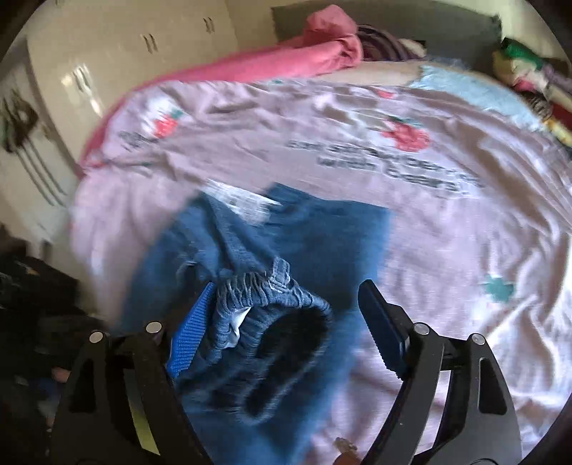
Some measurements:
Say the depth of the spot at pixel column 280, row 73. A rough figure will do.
24 inches
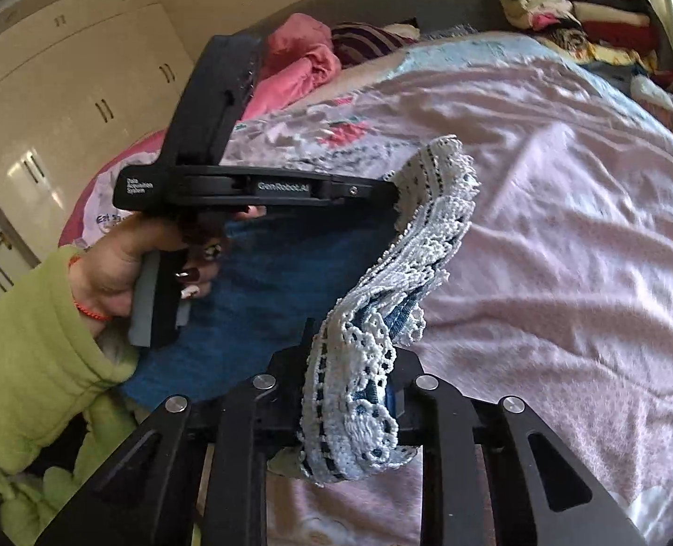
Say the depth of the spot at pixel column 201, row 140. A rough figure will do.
5 inches
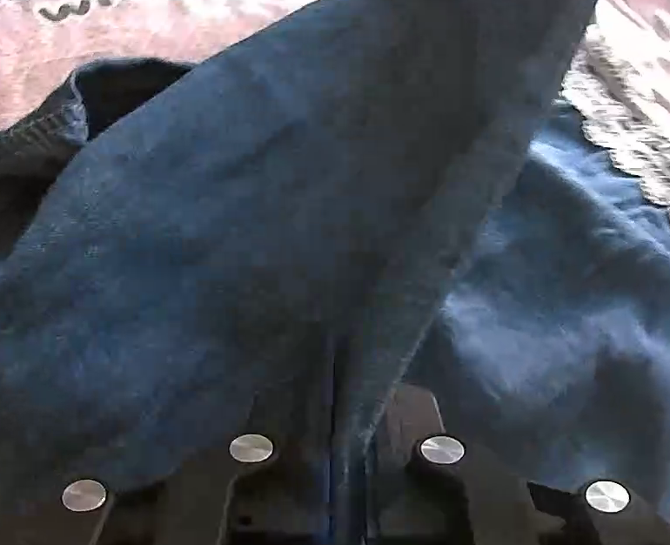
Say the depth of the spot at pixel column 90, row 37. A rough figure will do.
8 inches
